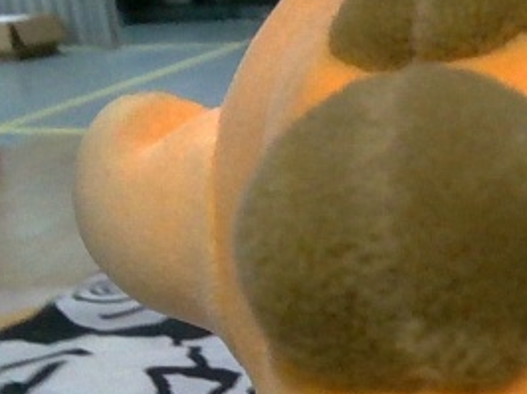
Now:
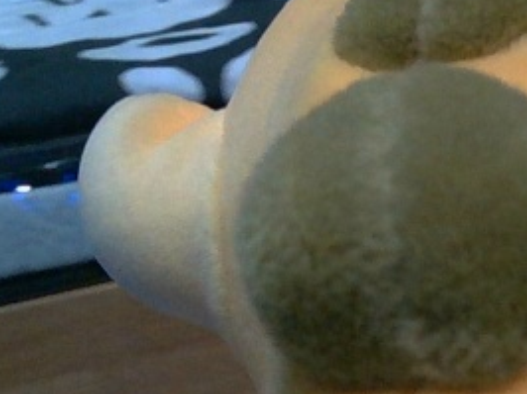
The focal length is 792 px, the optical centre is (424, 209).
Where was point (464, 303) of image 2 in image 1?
moved
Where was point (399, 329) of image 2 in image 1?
moved
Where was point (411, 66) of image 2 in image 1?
moved
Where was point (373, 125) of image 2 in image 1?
moved
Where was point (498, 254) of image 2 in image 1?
moved
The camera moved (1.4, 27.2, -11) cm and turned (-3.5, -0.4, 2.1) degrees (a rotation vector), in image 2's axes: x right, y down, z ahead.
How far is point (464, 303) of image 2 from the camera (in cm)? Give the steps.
Match in image 1: it moved, so can't triangulate
Estimated depth ~ 6.0 cm
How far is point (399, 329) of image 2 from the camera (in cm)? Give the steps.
Match in image 1: it moved, so can't triangulate
Estimated depth ~ 6.0 cm
